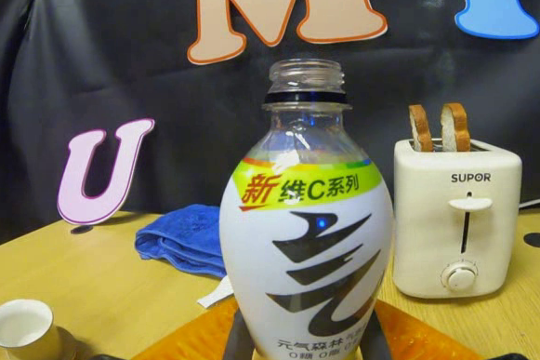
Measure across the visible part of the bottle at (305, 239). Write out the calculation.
Physical size: about 5.5 cm
Edge pixels: (220, 239), (390, 239)
Size in the image = 390 - 220 = 170 px
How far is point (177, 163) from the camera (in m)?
0.68
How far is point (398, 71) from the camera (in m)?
0.49
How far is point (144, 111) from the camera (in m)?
0.66
